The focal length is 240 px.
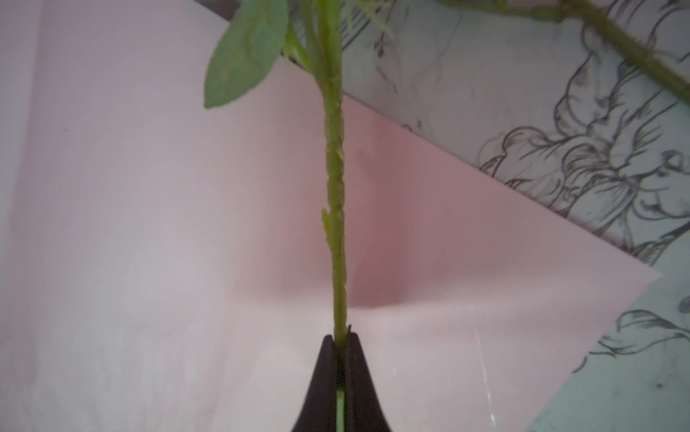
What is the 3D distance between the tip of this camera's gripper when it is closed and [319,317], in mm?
20

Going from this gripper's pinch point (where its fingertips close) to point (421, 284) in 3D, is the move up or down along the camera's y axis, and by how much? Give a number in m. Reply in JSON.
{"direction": "up", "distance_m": 0.021}

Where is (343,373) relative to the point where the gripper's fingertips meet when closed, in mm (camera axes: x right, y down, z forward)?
(3, 0, -14)

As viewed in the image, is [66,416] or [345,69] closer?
[345,69]

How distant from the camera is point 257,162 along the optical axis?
4.10 inches

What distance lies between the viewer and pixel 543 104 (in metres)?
0.09

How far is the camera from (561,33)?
0.09 metres

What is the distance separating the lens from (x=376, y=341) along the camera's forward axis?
11.1 cm

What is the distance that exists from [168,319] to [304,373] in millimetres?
72

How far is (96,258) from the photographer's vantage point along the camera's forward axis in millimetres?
118

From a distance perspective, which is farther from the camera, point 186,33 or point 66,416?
point 66,416

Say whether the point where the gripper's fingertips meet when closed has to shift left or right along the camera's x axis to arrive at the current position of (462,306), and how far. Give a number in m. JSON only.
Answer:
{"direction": "right", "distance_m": 0.054}

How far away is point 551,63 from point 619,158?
0.04 metres

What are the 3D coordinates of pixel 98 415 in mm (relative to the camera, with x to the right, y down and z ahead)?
(-133, 106, 134)

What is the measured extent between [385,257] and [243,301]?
69 mm

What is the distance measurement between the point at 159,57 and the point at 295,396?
157mm

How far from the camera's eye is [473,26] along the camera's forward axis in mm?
89

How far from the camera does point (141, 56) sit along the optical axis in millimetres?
102

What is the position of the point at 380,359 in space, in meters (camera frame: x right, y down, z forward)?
(0.019, 0.064, 0.112)

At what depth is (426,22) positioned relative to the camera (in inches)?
3.55

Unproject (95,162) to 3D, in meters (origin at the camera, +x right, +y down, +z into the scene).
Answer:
(-0.112, -0.021, 0.111)

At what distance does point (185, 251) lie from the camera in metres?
0.11

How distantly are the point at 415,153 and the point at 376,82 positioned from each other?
30 mm

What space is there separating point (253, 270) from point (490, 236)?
103 mm

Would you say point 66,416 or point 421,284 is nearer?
point 421,284
